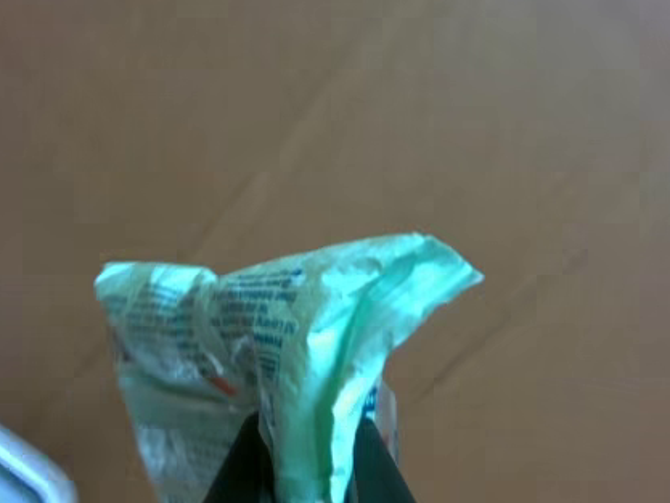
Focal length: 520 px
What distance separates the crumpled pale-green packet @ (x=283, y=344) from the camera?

0.082 meters.

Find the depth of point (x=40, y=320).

0.286 meters.

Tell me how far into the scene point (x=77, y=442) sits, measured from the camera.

0.305 meters.

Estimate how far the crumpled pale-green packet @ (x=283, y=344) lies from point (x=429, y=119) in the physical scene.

0.180 meters.

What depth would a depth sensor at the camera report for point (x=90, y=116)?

0.252 meters.

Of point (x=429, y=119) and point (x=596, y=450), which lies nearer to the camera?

Point (x=429, y=119).

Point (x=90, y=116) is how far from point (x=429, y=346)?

0.204 meters.

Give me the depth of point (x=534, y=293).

0.255 meters.

